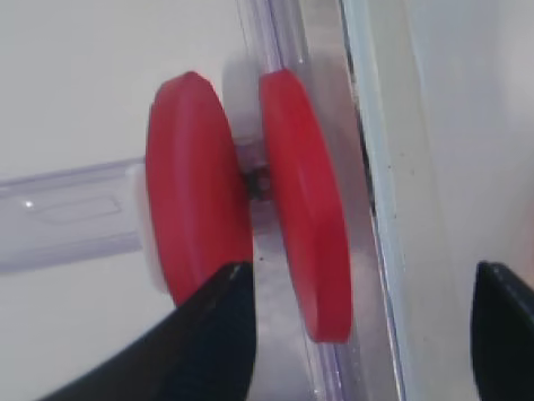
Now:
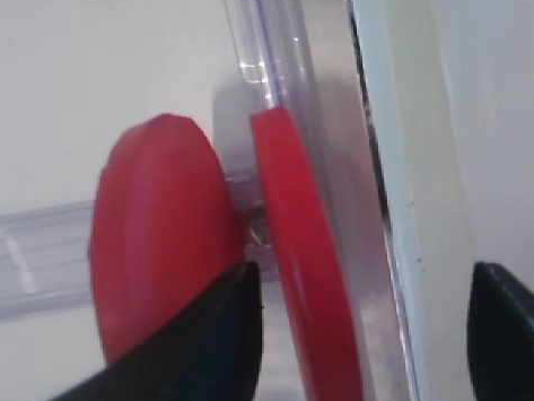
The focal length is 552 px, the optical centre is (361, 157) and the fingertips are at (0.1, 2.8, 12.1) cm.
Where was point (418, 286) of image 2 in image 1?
[395, 238]
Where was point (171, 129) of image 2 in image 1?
[197, 85]
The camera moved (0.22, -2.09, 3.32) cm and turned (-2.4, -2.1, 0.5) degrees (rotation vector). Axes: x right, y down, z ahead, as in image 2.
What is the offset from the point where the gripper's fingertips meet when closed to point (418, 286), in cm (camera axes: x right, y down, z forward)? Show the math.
Match in image 1: (395, 238)
Lens distortion: small
Corrected for the turn = (395, 238) rotated by (2.4, 2.1, -0.5) degrees = (416, 214)
Shift in y = 214 - 286 = -72 px
Pixels from centre = 214 - 157 = 57 px
Depth = (focal length · move down - pixels from centre · move ahead) / shift = (552 · (-2.09) - 57 · 3.32) / (-72) = (-1153.68 - 189.24) / (-72) = -1342.92 / (-72) = 18.7 cm
Right of the camera = (x - centre x) · depth / focal length = (418 - 361) · 18.7 / 552 = 1.9 cm
Down from the camera = (y - centre y) · depth / focal length = (286 - 157) · 18.7 / 552 = 4.4 cm
Offset = (right, down, depth) - fingertips = (1.9, 4.4, 18.7) - (0.1, 2.8, 12.1) = (1.8, 1.6, 6.6) cm
Would closing now pinch that exact spot? no
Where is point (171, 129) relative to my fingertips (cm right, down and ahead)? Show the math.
Match in image 1: (197, 85)
Lens distortion: small
Corrected for the turn = (197, 85) rotated by (2.4, 2.1, -0.5) degrees = (217, 64)
Shift in y = 64 - 129 = -65 px
Pixels from centre = 64 - 157 = -93 px
Depth = (focal length · move down - pixels from centre · move ahead) / shift = (552 · (-2.09) - (-93) · 3.32) / (-65) = (-1153.68 - (-308.76)) / (-65) = -844.92 / (-65) = 13.0 cm
Right of the camera = (x - centre x) · depth / focal length = (171 - 361) · 13.0 / 552 = -4.5 cm
Down from the camera = (y - centre y) · depth / focal length = (129 - 157) · 13.0 / 552 = -0.7 cm
Offset = (right, down, depth) - fingertips = (-4.5, -0.7, 13.0) - (0.1, 2.8, 12.1) = (-4.6, -3.5, 0.9) cm
Would closing now pinch that exact spot? no
